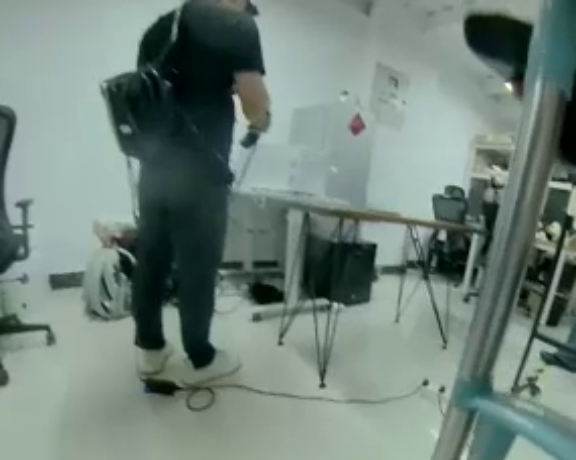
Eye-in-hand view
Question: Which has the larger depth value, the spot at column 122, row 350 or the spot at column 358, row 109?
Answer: spot at column 358, row 109

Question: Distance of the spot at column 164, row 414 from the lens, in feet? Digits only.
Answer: 3.2

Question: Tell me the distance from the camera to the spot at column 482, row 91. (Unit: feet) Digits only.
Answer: 11.8

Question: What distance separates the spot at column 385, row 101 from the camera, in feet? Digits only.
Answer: 9.8

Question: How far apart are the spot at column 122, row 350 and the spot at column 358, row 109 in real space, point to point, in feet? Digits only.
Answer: 7.5

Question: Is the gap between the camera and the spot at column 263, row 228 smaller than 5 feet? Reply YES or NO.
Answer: NO

